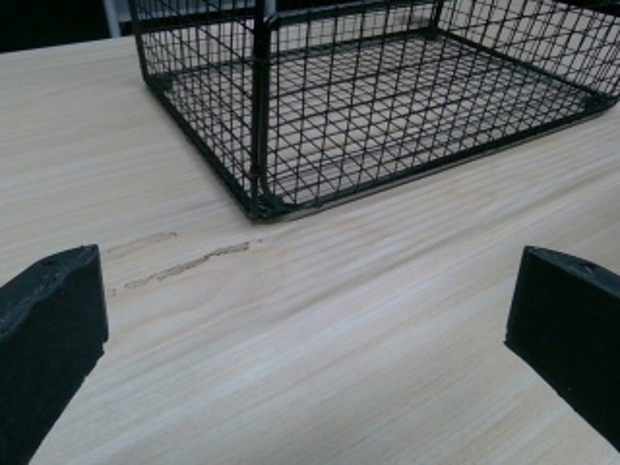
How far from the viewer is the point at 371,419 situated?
0.508 feet

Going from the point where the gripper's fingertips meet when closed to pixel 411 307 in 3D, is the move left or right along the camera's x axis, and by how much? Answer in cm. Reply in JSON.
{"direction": "right", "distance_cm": 4.7}

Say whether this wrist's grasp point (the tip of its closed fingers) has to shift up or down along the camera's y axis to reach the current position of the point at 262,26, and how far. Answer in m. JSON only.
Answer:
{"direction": "up", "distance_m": 0.082}

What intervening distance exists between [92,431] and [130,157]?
179 millimetres

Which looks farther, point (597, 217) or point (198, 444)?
point (597, 217)

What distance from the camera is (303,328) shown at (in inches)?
7.17

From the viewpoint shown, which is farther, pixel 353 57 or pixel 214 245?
pixel 353 57

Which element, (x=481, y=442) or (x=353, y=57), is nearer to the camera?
(x=481, y=442)

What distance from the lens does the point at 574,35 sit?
1.661 ft

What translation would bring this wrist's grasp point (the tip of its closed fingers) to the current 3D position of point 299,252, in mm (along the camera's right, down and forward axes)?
(-4, 3, 102)

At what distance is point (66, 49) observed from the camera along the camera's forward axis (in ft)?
1.340

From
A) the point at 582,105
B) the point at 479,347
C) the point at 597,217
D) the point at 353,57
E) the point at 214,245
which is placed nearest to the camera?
the point at 479,347

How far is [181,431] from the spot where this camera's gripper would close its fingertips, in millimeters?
83

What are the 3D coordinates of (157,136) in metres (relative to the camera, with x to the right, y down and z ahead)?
(-0.109, -0.068, 0.290)

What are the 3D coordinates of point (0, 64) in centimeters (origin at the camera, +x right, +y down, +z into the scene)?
(-29.6, -16.1, 37.3)

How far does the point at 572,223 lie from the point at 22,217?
1.011 feet

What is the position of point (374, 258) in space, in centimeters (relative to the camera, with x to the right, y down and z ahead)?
(3.2, 1.3, 21.7)

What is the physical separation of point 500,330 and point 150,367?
0.487ft

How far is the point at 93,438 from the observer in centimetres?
14.0

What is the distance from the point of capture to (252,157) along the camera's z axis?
0.197m

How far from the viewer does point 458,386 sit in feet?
0.553

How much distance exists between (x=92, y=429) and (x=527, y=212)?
0.246 meters

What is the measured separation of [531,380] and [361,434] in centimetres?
7.3

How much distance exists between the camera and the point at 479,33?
1.638ft

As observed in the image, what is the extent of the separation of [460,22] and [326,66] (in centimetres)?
24.4

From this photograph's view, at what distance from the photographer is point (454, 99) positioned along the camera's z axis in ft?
1.172

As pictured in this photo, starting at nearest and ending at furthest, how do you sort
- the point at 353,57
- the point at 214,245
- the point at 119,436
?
the point at 119,436 → the point at 214,245 → the point at 353,57
